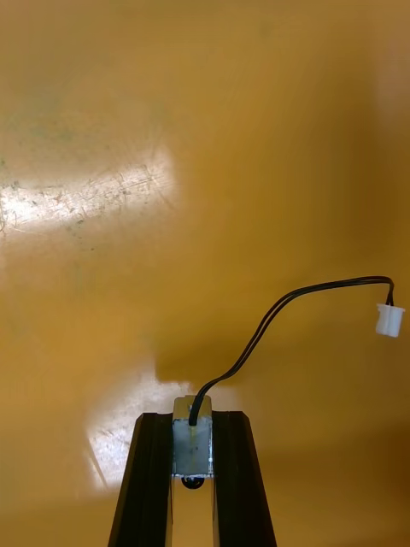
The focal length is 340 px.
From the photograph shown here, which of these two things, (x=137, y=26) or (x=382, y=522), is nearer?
(x=137, y=26)

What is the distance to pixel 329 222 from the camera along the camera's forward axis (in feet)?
0.323

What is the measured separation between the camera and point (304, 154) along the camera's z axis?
0.306 feet

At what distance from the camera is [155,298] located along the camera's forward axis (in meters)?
0.106

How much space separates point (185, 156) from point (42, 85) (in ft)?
0.139

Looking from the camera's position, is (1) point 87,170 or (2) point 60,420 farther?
(2) point 60,420

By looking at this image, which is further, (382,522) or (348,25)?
(382,522)

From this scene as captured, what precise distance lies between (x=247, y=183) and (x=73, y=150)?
5.0 centimetres

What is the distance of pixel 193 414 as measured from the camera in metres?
0.097

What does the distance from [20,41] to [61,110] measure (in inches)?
0.75

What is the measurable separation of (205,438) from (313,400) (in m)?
0.044

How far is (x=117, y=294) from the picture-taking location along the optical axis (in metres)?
0.105

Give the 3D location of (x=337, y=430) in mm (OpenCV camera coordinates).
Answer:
(51, 59, 120)

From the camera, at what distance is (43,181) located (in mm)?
96

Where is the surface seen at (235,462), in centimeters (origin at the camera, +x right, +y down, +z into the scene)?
(0.9, 4.9, 8.2)

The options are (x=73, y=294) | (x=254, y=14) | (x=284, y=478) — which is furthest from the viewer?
(x=284, y=478)

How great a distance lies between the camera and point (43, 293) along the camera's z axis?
10.5 cm

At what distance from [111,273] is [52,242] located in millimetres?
20

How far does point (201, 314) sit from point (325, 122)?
0.217 feet

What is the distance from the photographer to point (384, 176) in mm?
95

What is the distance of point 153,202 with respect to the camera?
0.319 feet

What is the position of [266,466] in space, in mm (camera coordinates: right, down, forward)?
(26, 75, 125)

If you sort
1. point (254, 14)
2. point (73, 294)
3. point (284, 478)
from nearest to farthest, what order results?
point (254, 14)
point (73, 294)
point (284, 478)
